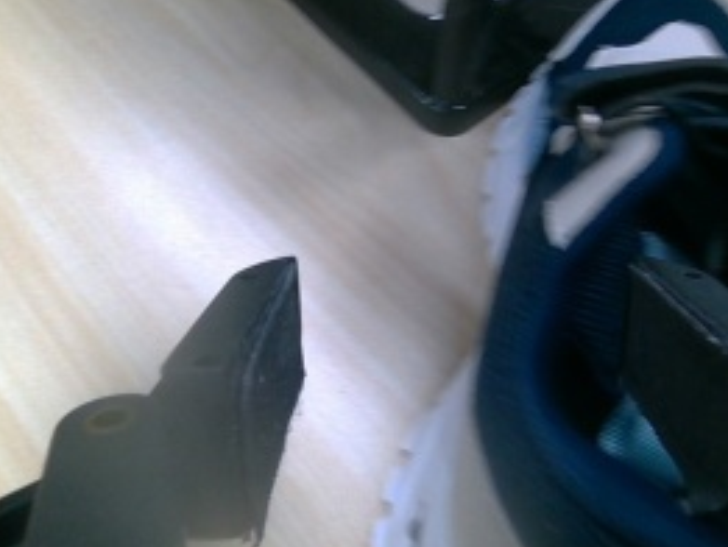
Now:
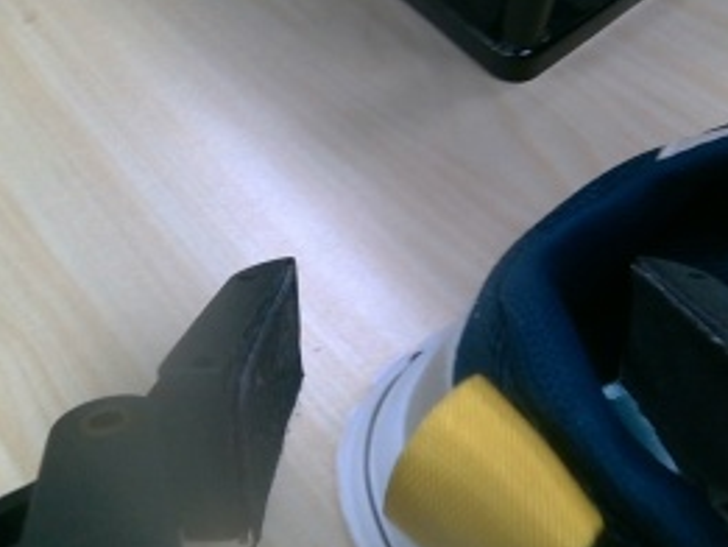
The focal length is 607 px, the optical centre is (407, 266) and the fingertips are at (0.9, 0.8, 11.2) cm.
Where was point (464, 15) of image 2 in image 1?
[397, 67]
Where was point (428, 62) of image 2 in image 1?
[358, 113]
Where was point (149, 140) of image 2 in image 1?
[58, 188]
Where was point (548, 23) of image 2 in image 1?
[479, 76]
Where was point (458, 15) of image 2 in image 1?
[392, 66]
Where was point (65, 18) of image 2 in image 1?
out of view
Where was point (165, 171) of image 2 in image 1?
[74, 223]
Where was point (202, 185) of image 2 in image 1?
[112, 238]
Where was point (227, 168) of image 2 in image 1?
[141, 222]
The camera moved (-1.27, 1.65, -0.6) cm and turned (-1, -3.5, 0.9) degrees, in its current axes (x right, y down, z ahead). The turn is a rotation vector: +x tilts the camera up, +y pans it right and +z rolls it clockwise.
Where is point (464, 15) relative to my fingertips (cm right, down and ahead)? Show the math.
Match in image 1: (397, 67)
Lens distortion: small
Corrected for the turn = (397, 67) rotated by (1, 3.5, -0.9) degrees = (431, 55)
Parallax in y = 55 - 15 = 40 px
Pixels from centre = 55 - 266 = -211 px
Depth = (focal length * move down - pixels from centre * move ahead) / parallax = (607 * 1.65 - (-211) * (-0.6)) / 40 = (1001.55 - 126.6) / 40 = 874.95 / 40 = 21.9 cm
Right of the camera = (x - centre x) * depth / focal length = (464 - 407) * 21.9 / 607 = 2.1 cm
Down from the camera = (y - centre y) * depth / focal length = (15 - 266) * 21.9 / 607 = -9.1 cm
Offset = (right, down, depth) - fingertips = (2.1, -9.1, 21.9) - (0.9, 0.8, 11.2) = (1.2, -9.9, 10.7) cm
Would closing now pinch that exact spot? no
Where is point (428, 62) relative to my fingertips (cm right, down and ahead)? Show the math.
Match in image 1: (358, 113)
Lens distortion: small
Corrected for the turn = (358, 113) rotated by (1, 3.5, -0.9) degrees = (393, 103)
Parallax in y = 103 - 62 = 41 px
Pixels from centre = 103 - 266 = -163 px
Depth = (focal length * move down - pixels from centre * move ahead) / parallax = (607 * 1.65 - (-163) * (-0.6)) / 41 = (1001.55 - 97.8) / 41 = 903.75 / 41 = 22.0 cm
Right of the camera = (x - centre x) * depth / focal length = (428 - 407) * 22.0 / 607 = 0.8 cm
Down from the camera = (y - centre y) * depth / focal length = (62 - 266) * 22.0 / 607 = -7.4 cm
Offset = (right, down, depth) - fingertips = (0.8, -7.4, 22.0) - (0.9, 0.8, 11.2) = (-0.1, -8.2, 10.8) cm
Would closing now pinch that exact spot? no
